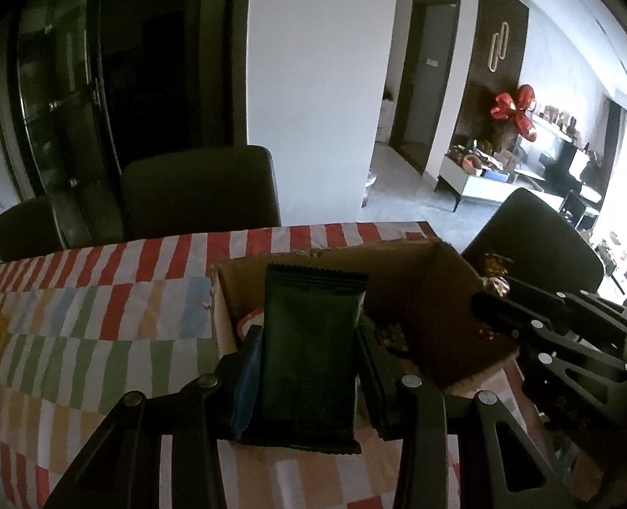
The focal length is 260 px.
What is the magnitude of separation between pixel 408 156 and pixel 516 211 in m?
2.641

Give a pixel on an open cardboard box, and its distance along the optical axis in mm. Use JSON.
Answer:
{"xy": [419, 283], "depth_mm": 297}

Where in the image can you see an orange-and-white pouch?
(250, 321)

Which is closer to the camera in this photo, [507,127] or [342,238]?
[342,238]

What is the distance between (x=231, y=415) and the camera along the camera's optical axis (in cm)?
6.5

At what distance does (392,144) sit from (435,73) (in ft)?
3.884

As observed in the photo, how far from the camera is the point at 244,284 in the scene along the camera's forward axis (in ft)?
0.740

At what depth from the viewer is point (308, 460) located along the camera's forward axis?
0.211 meters

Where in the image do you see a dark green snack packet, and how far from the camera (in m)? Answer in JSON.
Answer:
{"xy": [312, 343], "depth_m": 0.114}

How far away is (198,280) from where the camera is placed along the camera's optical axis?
0.376 meters

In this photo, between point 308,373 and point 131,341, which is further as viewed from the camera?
point 131,341

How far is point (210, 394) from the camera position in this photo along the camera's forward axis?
0.070 metres

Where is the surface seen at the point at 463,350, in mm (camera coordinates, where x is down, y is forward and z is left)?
(100, 234, -161)

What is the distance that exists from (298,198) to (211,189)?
0.845 meters

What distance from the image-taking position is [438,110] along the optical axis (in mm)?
2058

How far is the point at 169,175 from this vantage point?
490mm

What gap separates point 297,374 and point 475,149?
2.450 meters

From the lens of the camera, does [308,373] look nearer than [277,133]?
Yes

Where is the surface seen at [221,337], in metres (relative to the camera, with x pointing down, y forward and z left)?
(0.058, 0.171, 0.065)

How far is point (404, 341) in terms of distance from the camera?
0.300 meters
